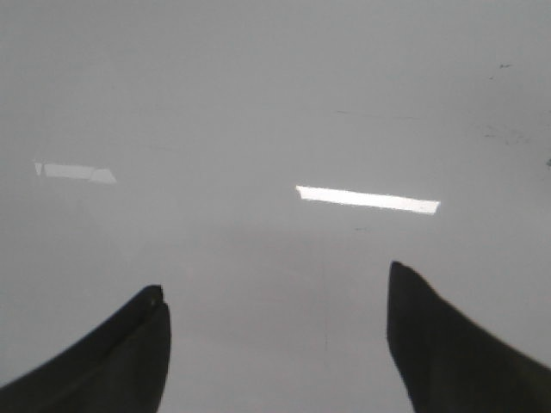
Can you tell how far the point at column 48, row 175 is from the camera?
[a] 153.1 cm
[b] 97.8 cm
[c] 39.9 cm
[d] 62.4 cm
c
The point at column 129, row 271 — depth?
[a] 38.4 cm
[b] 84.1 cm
a
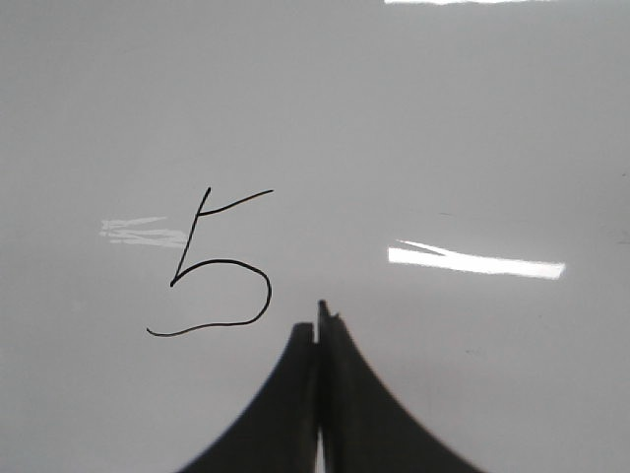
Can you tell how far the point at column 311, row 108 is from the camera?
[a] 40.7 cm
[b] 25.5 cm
a
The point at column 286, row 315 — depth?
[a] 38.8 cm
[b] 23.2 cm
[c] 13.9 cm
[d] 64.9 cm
a
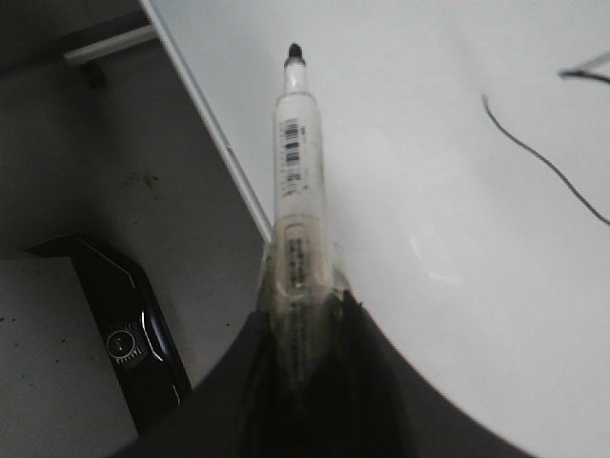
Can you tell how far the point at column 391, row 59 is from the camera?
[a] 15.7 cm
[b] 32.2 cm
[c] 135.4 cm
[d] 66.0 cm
b
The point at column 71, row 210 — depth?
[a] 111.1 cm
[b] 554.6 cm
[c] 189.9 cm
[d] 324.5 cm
a
